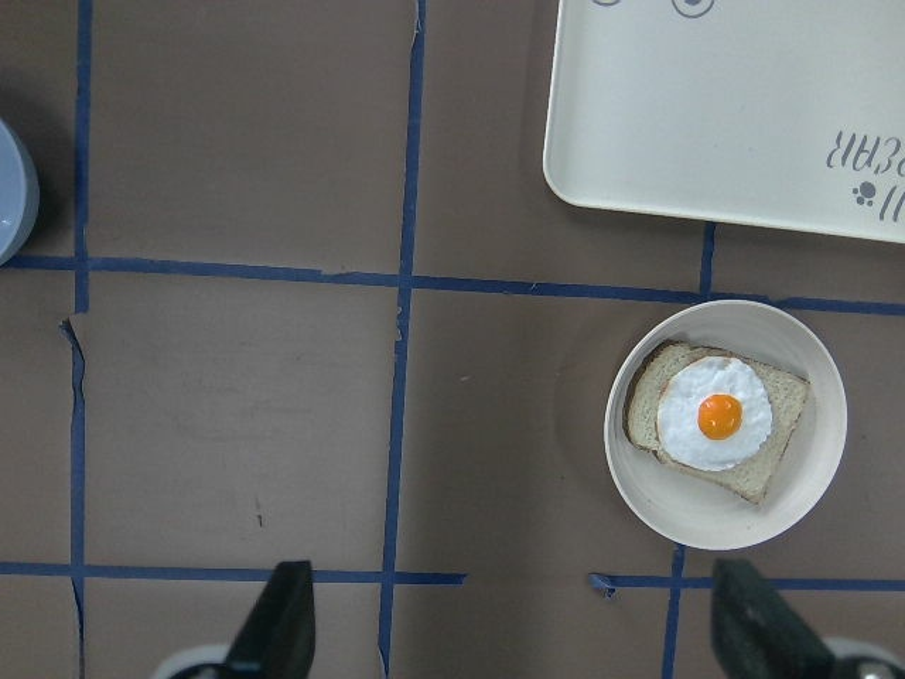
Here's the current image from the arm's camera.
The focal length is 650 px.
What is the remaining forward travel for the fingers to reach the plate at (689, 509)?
approximately 36.5 centimeters
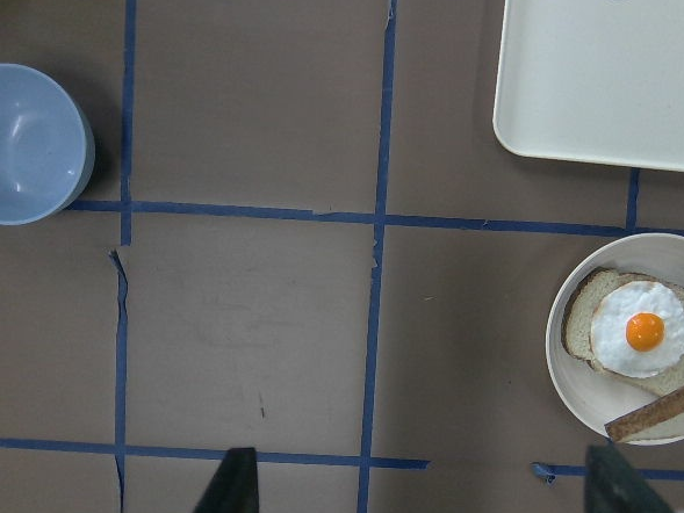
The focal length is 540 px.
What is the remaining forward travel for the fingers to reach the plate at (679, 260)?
approximately 34.9 centimeters
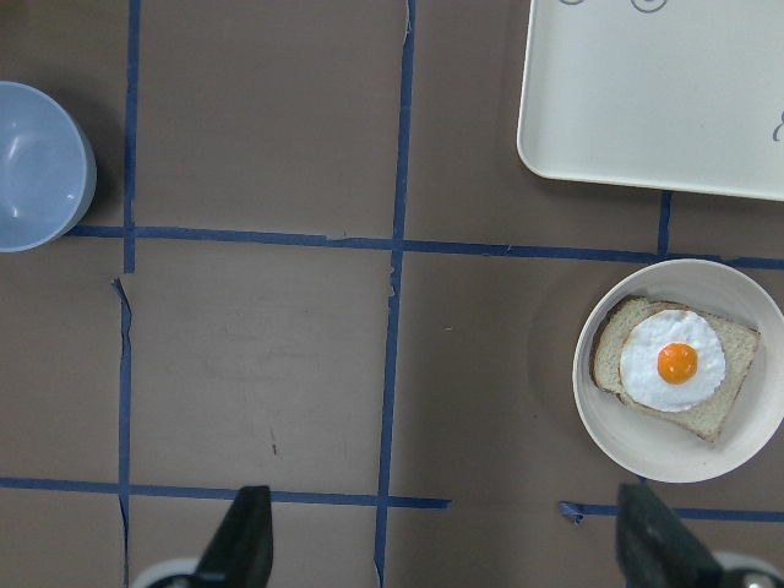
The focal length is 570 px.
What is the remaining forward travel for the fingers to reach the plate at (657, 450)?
approximately 34.9 centimeters
